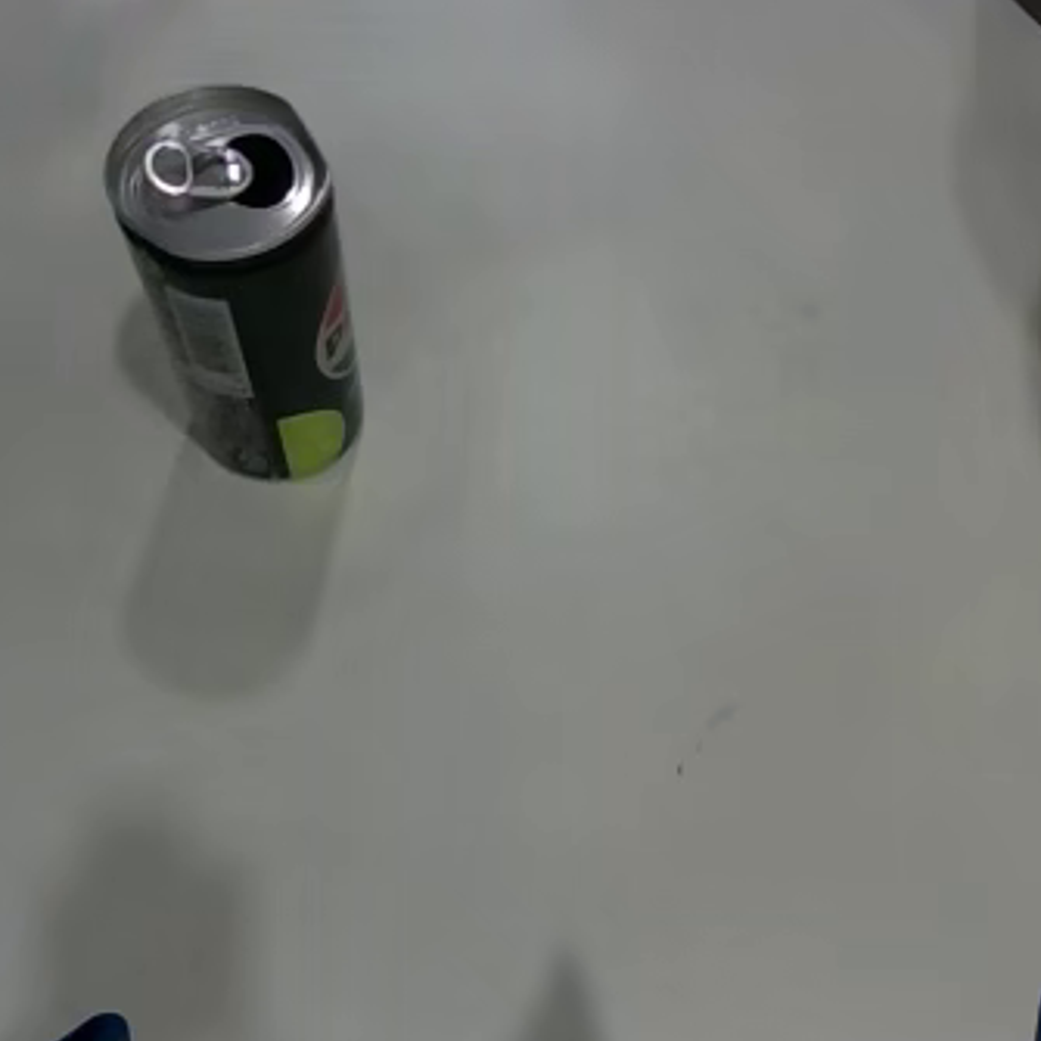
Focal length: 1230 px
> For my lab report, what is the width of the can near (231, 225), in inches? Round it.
roughly 2 in
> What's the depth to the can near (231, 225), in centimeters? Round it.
roughly 28 cm
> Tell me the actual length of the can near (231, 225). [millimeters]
roughly 108 mm
